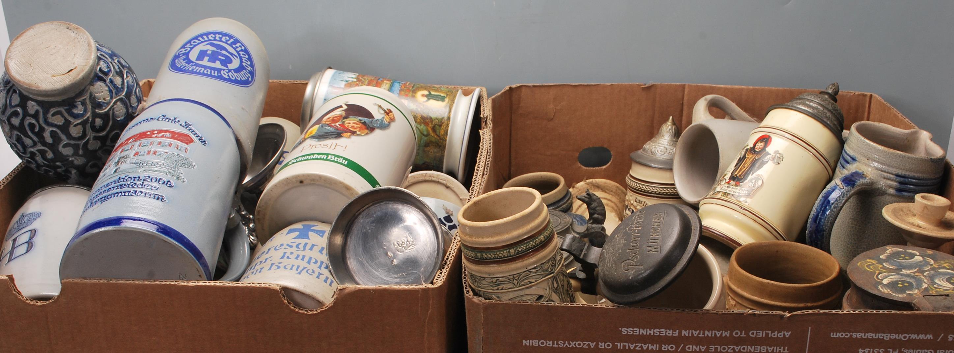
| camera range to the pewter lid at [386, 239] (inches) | 20 |
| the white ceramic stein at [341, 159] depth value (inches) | 21 |
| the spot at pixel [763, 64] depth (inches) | 30 |
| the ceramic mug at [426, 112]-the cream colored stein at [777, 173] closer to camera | cream colored stein |
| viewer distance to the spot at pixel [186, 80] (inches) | 22 |
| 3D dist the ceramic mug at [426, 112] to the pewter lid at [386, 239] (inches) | 8 |
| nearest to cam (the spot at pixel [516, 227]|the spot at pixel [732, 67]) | spot at pixel [516, 227] |
